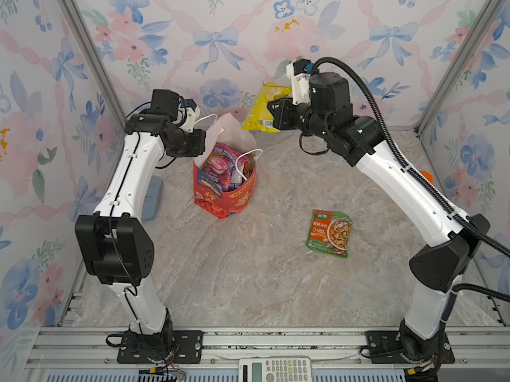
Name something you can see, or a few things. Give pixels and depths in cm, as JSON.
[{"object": "red paper gift bag", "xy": [225, 176], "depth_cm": 84.4}, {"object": "purple Fox's candy bag", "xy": [227, 166], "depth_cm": 85.2}, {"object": "green nut snack packet", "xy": [330, 232], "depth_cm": 94.2}]
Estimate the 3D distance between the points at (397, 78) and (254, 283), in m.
0.847
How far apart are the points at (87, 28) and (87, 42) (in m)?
0.041
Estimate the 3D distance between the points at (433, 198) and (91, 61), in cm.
102.5
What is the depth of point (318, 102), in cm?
55.9
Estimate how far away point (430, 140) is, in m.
1.216
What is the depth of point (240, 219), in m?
0.982
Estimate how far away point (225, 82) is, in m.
1.112
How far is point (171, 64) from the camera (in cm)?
105.4
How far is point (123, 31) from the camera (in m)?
0.951
